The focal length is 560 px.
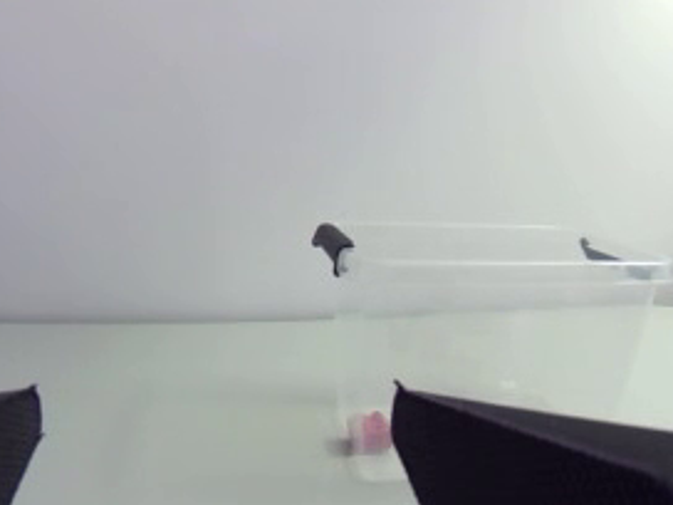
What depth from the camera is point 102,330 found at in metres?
0.709

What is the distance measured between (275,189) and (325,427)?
0.387 metres

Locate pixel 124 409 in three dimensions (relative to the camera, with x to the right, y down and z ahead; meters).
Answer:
(-0.200, 0.154, 0.499)

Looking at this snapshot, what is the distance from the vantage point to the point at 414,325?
37.7cm

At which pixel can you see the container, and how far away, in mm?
(483,288), 367 mm

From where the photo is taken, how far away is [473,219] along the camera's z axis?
874 millimetres

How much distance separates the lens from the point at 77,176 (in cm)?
70.9

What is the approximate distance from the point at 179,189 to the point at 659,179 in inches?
34.82

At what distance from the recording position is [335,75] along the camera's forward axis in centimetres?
77.6

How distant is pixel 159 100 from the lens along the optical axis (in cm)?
71.9

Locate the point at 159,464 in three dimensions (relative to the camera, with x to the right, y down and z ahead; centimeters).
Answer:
(-13.6, 17.1, 41.0)

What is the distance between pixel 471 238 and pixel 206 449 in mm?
319

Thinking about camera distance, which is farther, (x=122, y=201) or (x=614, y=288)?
(x=122, y=201)

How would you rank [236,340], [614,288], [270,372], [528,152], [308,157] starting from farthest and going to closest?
[528,152] → [308,157] → [236,340] → [270,372] → [614,288]

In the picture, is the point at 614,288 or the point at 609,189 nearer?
the point at 614,288

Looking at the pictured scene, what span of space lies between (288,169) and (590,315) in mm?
493

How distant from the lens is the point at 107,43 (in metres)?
0.684

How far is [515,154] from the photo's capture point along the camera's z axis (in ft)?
2.864
